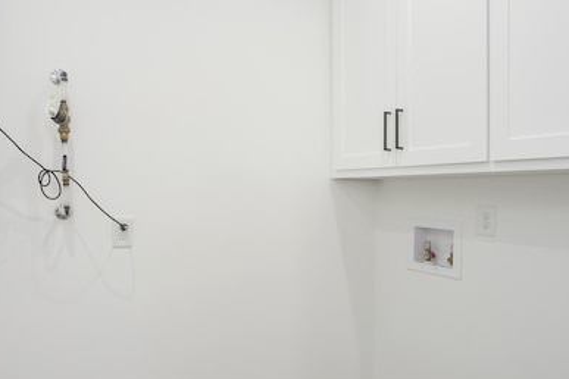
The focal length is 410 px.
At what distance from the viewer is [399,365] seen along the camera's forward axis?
2271 mm

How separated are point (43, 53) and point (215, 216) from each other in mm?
994

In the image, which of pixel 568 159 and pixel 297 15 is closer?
pixel 568 159

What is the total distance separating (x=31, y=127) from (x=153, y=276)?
80 centimetres

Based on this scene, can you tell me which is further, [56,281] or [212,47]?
[212,47]

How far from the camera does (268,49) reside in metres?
2.06

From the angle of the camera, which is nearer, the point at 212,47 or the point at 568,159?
the point at 568,159

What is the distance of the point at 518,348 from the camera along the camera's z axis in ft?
5.93

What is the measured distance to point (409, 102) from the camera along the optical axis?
6.13 feet

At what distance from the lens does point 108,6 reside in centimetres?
164

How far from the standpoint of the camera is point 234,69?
1961 millimetres

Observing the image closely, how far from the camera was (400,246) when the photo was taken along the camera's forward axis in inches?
90.2

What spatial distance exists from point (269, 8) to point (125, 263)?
1.40 m

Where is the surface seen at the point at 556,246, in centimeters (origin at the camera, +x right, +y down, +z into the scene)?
(99, 21, 172)

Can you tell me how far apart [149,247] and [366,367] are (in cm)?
142

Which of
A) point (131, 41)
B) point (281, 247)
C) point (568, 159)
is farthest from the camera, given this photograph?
point (281, 247)

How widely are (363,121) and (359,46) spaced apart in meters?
0.37

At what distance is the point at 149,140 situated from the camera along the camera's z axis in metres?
1.74

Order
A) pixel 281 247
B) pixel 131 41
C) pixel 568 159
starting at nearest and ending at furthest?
pixel 568 159
pixel 131 41
pixel 281 247

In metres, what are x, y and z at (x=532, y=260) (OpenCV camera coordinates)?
(0.94, 0.28, 1.78)

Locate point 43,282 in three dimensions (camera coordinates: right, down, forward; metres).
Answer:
(-0.96, 0.37, 1.50)

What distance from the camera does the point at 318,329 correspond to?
2203 millimetres

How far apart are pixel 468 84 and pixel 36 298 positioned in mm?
1843
